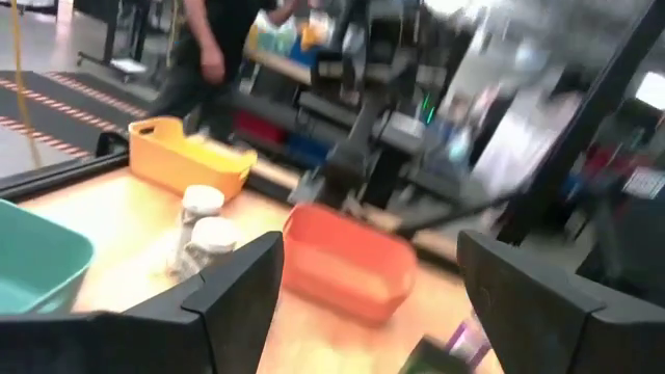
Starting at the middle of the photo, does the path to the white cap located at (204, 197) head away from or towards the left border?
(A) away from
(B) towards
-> B
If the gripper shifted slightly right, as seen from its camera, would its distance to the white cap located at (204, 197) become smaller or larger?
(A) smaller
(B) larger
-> B
